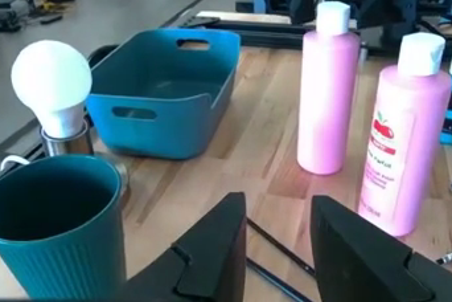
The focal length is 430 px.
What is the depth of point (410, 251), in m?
0.075
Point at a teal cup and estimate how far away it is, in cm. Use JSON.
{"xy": [49, 208], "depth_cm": 29.0}
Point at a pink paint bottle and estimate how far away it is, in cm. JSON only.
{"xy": [414, 85], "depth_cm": 28.5}
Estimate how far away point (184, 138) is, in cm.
43.6
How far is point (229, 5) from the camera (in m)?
3.884
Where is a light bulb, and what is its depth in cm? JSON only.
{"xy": [49, 72], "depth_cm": 31.8}
